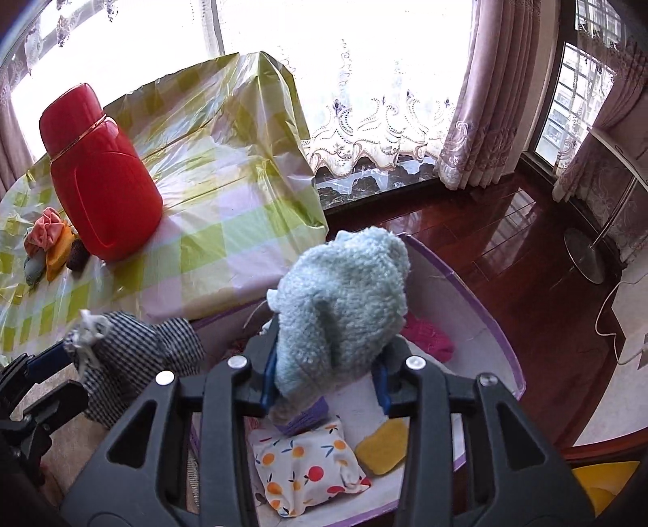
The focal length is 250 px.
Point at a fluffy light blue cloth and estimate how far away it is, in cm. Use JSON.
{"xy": [344, 308], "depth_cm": 8.3}
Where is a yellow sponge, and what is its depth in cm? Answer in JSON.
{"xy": [382, 446], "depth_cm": 21.4}
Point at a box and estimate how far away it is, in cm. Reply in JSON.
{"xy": [498, 337], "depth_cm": 21.0}
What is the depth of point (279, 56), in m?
0.585
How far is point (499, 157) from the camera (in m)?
0.979
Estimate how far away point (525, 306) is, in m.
0.823
